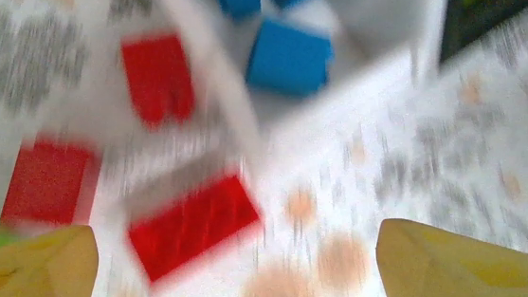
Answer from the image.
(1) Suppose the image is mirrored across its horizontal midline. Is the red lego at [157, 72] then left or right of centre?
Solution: Left
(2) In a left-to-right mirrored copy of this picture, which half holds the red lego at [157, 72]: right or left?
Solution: Right
